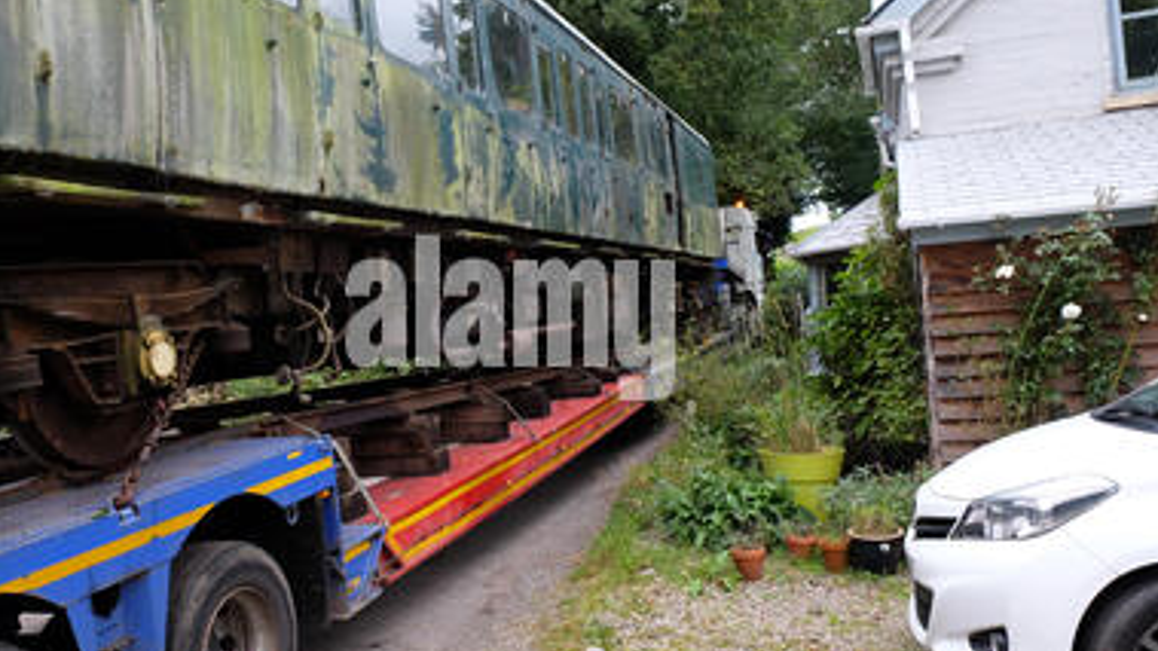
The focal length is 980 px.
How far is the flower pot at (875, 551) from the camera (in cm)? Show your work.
Edges: (847, 554), (903, 554)
Real span ≈ 34.5 cm
Span in pixels = 903 - 847 = 56 px
Distance = focal length * real span / span in pixels = 980 * 34.5 / 56 = 603.8 cm
